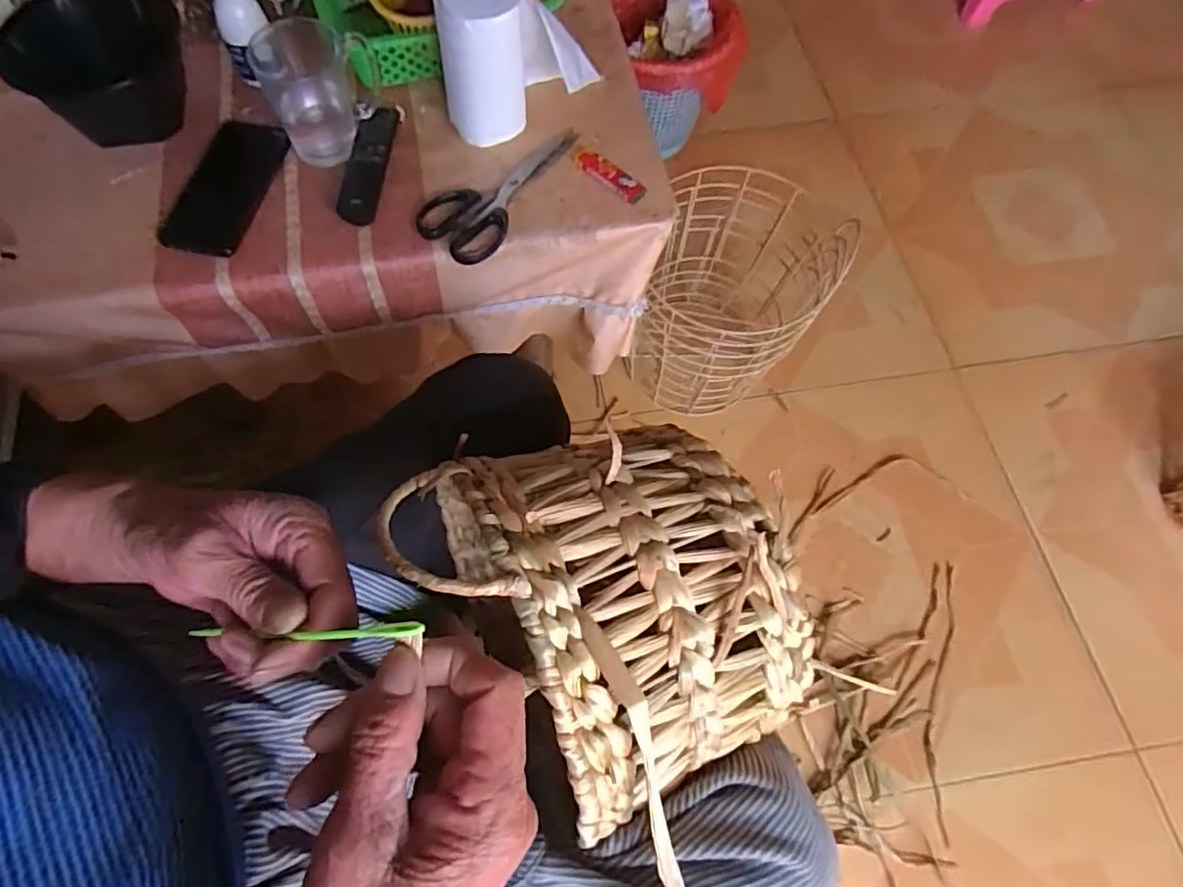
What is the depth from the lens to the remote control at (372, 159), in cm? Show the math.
Edges: (382, 105), (351, 225)
Actual size across the view: about 12.4 cm
Size in the image = sqrt((382 - 351)^2 + (225 - 105)^2) = 124 px
Focal length: about 620 px
Depth = focal length * actual size / size in the image = 620 * 12.4 / 124 = 62.0 cm
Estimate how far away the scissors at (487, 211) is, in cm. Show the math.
Edges: (415, 223), (575, 145)
Actual size across the view: about 17.9 cm
Size in the image = sqrt((575 - 415)^2 + (223 - 145)^2) = 178 px
Depth = focal length * actual size / size in the image = 620 * 17.9 / 178 = 62.3 cm
